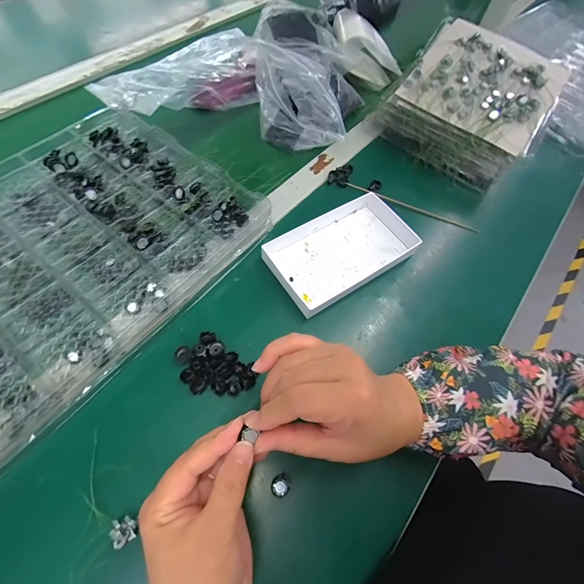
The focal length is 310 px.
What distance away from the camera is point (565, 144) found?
54.0 cm

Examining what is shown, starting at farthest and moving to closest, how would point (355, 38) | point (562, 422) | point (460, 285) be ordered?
1. point (355, 38)
2. point (460, 285)
3. point (562, 422)

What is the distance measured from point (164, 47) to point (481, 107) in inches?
22.85

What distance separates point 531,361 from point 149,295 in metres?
0.380

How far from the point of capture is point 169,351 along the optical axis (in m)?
0.320

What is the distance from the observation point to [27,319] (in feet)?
1.016

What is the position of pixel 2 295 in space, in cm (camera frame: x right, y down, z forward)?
(-30.3, 0.4, 32.1)

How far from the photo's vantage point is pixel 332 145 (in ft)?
1.565

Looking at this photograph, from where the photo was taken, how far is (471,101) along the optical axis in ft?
1.442

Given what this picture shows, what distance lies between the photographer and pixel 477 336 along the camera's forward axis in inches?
14.35

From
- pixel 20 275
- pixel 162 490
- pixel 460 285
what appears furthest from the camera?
pixel 460 285

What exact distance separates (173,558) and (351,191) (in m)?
0.439

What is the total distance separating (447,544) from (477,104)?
0.539 m

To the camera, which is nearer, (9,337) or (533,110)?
(9,337)

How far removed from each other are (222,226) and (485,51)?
47.4cm

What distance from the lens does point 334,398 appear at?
0.180 m

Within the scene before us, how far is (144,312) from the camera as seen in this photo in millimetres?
325

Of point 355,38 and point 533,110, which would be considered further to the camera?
point 355,38

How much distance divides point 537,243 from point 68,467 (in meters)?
0.636

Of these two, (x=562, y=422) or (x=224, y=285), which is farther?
(x=224, y=285)

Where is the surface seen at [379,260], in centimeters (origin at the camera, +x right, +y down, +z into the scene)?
(11.2, -4.0, 39.4)

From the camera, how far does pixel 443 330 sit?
362 millimetres

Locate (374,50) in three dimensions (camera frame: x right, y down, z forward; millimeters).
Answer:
(143, -422, 536)
